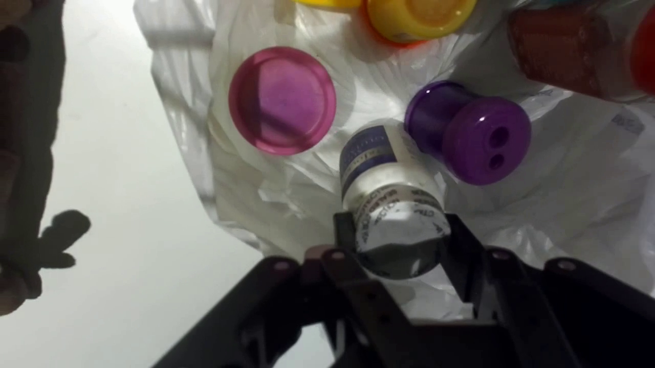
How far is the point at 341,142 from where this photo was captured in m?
0.239

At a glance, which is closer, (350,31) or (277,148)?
(277,148)

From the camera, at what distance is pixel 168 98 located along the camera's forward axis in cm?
22.7

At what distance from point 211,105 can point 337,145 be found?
8.1 cm

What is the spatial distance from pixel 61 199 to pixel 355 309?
24.7 centimetres

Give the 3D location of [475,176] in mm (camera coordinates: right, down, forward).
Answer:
(76, -5, 195)

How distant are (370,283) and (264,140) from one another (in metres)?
0.104

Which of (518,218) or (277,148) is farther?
(518,218)

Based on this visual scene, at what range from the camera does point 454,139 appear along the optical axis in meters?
0.190

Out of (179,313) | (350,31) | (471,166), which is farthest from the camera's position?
(179,313)

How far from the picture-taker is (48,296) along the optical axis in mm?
285

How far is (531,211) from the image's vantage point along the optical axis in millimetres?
259

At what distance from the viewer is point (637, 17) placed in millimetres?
141

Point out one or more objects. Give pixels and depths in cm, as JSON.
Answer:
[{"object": "pink-lidded tub", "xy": [282, 100], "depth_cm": 17.8}]

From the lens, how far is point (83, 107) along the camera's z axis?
0.747 feet

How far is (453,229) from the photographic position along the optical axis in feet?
0.493

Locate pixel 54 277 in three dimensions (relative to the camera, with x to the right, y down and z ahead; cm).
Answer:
(-20.3, 6.8, 27.8)

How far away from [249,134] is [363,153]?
0.056 metres
